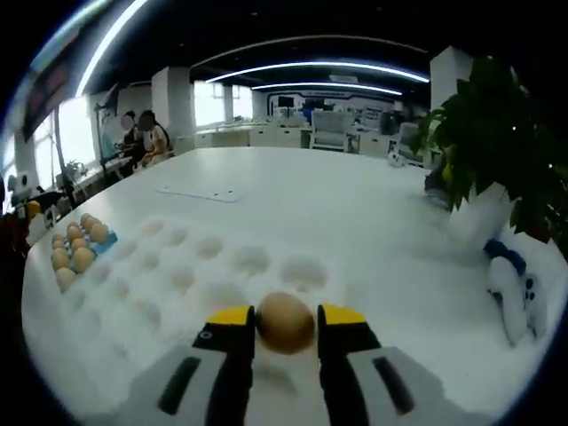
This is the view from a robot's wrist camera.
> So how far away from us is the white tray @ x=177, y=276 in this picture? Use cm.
It's 14.4 cm away.
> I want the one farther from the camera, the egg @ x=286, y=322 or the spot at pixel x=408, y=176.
The spot at pixel x=408, y=176, it's more distant.
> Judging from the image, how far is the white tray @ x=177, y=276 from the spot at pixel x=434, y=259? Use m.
Best guess: 0.308 m.
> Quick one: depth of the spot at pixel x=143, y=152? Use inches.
Around 71.1 in.
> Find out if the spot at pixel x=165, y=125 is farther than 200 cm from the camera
Yes.
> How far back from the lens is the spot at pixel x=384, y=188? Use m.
Looks like 0.411 m.
